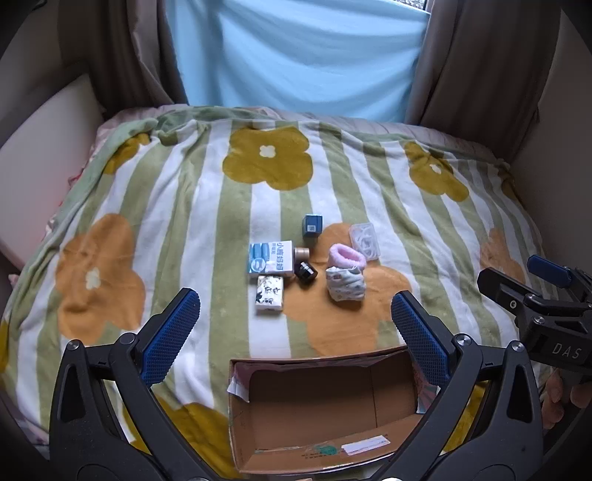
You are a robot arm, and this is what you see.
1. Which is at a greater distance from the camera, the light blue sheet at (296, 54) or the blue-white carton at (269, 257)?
light blue sheet
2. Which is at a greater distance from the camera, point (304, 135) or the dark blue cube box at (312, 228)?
point (304, 135)
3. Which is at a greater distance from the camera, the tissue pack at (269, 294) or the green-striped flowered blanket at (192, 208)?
green-striped flowered blanket
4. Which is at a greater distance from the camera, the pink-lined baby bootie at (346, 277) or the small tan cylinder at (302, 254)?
small tan cylinder
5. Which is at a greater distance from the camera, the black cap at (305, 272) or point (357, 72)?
point (357, 72)
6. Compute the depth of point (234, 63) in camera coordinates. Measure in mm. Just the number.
778
